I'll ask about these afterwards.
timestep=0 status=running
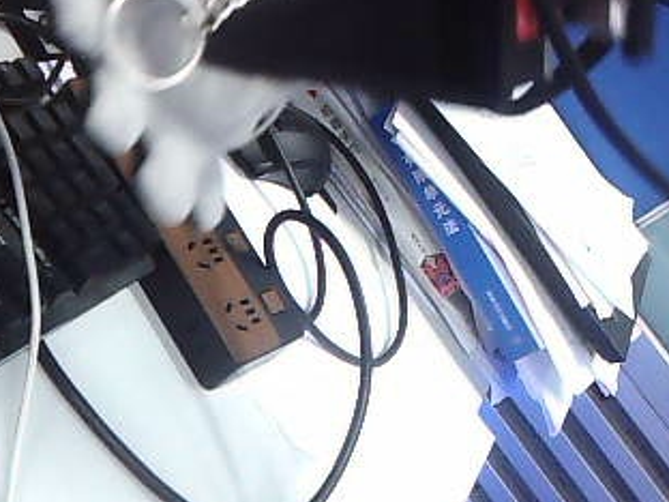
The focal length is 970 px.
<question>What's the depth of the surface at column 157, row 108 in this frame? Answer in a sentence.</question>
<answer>The distance from the camera to the surface at column 157, row 108 is 24.3 cm.</answer>
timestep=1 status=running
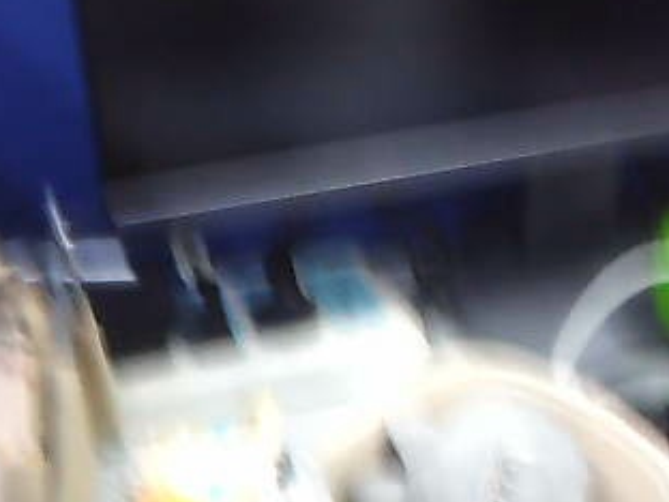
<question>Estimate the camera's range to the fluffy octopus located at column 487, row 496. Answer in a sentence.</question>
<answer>The photo places the fluffy octopus located at column 487, row 496 at a depth of 33.5 cm.</answer>
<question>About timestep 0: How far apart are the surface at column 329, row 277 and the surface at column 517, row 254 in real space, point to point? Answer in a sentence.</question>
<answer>A straight line from the surface at column 329, row 277 to the surface at column 517, row 254 would be 16.9 cm long.</answer>
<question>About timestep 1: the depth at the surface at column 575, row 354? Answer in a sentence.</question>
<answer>The distance between the lens and the surface at column 575, row 354 is 55.0 cm.</answer>
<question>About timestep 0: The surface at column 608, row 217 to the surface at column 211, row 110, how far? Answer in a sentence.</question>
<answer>Measured point to point, the surface at column 608, row 217 and the surface at column 211, row 110 are 71.8 cm apart.</answer>
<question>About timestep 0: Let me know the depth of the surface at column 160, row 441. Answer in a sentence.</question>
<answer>The surface at column 160, row 441 appears at a camera distance of 48.9 cm.</answer>
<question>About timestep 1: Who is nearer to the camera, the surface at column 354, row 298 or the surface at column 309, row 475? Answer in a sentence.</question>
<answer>Depth-wise, of the surface at column 354, row 298 and the surface at column 309, row 475, the nearer is the surface at column 309, row 475.</answer>
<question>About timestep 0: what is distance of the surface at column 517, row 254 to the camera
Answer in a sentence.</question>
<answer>The surface at column 517, row 254 has a depth from the camera of 78.4 cm.</answer>
